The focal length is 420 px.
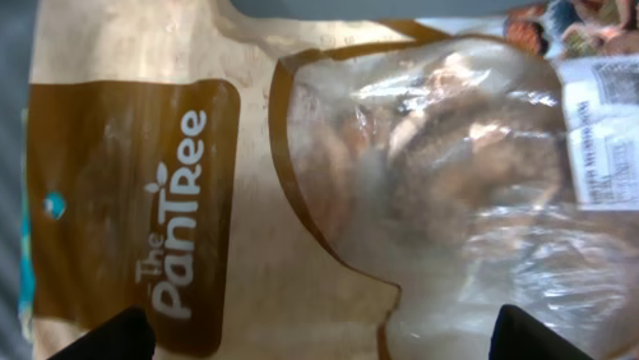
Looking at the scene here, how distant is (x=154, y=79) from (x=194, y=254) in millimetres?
48

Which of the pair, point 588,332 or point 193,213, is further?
point 588,332

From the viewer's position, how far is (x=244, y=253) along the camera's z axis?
104 millimetres

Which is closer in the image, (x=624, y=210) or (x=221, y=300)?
(x=221, y=300)

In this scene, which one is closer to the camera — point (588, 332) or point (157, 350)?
point (157, 350)

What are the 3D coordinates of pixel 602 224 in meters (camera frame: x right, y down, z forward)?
(0.083, 0.013, 0.124)

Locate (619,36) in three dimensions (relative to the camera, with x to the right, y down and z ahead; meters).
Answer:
(0.096, -0.046, 0.137)

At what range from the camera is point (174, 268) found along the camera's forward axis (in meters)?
0.10

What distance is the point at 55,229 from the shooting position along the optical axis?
113mm

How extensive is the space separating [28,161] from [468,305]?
0.445ft

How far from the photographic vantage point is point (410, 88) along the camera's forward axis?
13.3 centimetres

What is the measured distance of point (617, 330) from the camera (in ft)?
0.42

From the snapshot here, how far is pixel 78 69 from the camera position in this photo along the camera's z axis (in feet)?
0.38

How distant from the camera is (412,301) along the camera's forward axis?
121 mm

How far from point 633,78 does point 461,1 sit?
0.06 metres

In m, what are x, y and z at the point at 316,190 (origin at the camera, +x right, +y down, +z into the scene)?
(-0.001, 0.003, 0.115)

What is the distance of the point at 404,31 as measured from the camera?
142mm

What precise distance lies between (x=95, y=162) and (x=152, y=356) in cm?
5.4

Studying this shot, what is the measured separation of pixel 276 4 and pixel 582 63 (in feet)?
0.33

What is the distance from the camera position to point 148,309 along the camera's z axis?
0.342 ft
